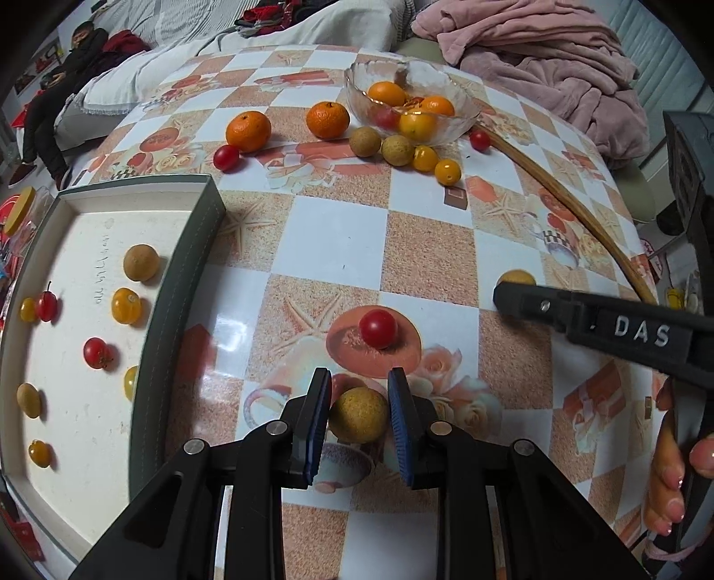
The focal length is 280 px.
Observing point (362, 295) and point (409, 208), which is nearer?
point (362, 295)

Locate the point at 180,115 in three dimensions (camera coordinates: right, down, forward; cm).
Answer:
(-20.9, -22.0, 21.2)

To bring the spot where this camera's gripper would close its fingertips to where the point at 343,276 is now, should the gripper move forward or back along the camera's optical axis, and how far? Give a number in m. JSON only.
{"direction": "forward", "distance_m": 0.032}

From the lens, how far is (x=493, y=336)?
0.161 metres

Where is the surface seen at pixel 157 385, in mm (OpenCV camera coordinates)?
(-106, 43, 112)

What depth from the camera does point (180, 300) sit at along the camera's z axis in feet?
0.433

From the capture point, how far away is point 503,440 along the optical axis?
13.8 cm

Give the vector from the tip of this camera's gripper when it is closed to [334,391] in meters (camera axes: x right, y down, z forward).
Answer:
(-0.013, 0.011, 0.009)

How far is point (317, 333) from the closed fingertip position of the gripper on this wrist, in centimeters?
3.5

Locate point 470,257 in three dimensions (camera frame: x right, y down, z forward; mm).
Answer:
(77, -33, 180)

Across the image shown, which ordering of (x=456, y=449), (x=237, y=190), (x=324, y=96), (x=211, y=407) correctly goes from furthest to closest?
(x=324, y=96) → (x=237, y=190) → (x=211, y=407) → (x=456, y=449)

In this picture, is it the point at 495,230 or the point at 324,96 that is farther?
the point at 324,96

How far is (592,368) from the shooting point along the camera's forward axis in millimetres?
162

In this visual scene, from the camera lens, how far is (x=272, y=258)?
162 mm

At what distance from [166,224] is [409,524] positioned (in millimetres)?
251

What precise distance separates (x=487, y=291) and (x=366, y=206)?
102 mm

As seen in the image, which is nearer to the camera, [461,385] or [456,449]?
[456,449]

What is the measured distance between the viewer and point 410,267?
0.170 m

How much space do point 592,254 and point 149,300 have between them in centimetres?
38.4

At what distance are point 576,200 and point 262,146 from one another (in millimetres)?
322

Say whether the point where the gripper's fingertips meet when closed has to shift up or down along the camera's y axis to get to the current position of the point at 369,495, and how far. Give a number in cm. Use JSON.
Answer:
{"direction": "down", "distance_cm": 6.7}

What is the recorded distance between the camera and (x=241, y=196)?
0.177m

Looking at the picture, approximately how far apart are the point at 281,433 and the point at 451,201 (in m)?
0.196

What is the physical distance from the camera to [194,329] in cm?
14.1

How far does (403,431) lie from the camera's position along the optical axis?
7.7cm

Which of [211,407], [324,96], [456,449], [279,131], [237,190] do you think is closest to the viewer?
[456,449]

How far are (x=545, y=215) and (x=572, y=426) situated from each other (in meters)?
0.190
